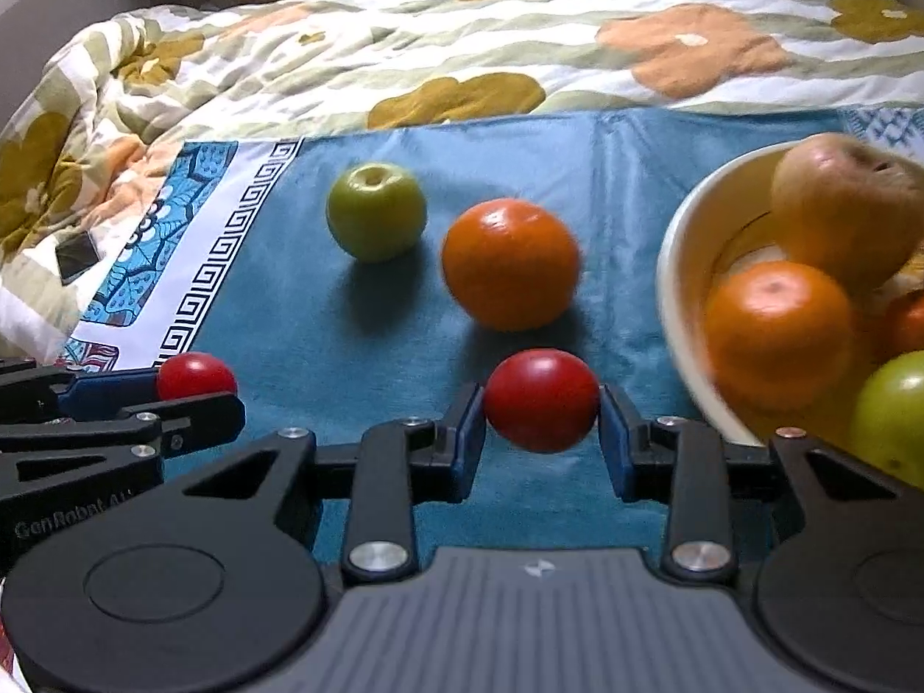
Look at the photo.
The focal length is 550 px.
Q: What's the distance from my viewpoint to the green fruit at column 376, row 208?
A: 10.2 inches
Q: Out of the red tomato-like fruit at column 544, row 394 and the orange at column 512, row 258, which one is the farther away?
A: the orange
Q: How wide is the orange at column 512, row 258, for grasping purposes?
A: 2.4 inches
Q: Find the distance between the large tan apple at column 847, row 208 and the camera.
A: 7.5 inches
